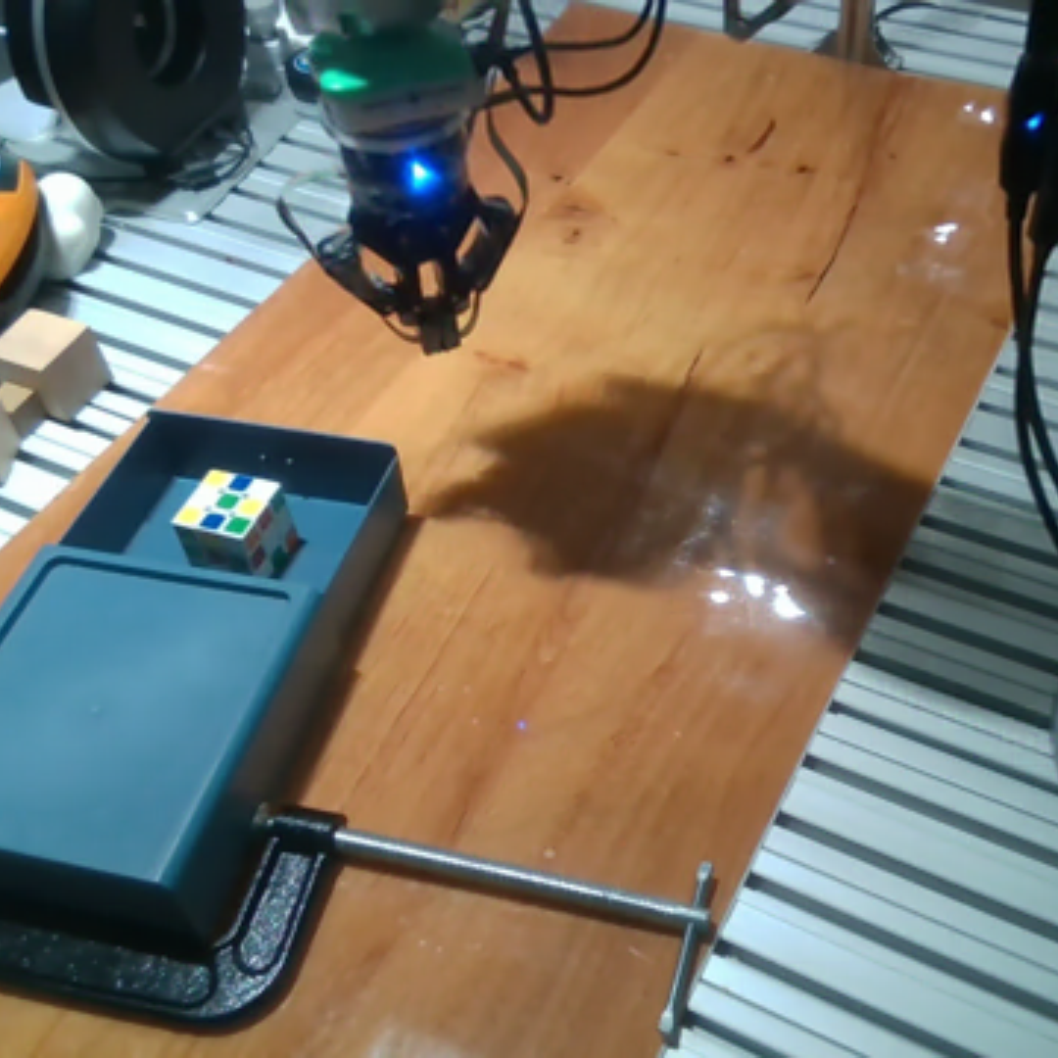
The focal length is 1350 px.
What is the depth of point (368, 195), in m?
0.813
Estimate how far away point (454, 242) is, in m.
0.876
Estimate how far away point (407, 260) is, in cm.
86.5
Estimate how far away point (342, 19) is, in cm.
71.3
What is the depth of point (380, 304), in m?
0.887
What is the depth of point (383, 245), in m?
0.858
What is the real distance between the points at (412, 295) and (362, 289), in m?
0.034
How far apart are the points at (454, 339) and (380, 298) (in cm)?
6.6
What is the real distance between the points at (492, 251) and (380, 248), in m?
0.074
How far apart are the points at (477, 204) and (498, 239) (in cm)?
2.9
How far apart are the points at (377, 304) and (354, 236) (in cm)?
5.3
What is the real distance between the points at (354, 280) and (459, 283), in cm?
7.4
